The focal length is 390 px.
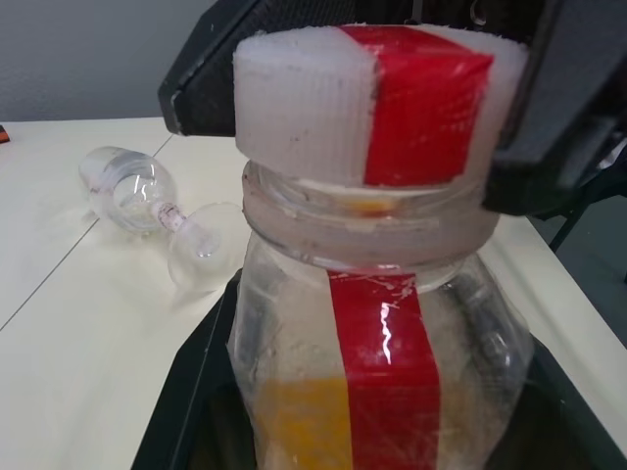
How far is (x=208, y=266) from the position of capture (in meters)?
0.294

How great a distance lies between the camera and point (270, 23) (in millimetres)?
64

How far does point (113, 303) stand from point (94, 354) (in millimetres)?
46

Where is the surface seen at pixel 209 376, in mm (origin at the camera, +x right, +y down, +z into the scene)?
(-16, 22, 61)

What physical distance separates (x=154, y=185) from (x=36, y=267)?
118 mm

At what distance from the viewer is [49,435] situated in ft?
0.663

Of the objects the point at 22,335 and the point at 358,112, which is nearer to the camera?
the point at 358,112

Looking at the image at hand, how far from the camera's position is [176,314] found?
0.270 metres

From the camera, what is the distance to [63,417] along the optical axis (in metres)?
0.210

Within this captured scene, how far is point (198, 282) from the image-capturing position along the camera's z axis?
0.946 ft

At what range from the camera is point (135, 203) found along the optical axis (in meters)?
0.309

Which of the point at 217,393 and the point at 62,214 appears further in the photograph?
the point at 62,214

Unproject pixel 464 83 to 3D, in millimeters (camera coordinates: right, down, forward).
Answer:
(22, -22, 55)

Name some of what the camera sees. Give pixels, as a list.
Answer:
- wine glass (147, 197)

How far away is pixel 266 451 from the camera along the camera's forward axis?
6.2 cm

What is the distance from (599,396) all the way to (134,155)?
1.207 feet

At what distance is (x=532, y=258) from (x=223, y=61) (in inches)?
12.51

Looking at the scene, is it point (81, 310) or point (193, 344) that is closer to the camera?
point (193, 344)
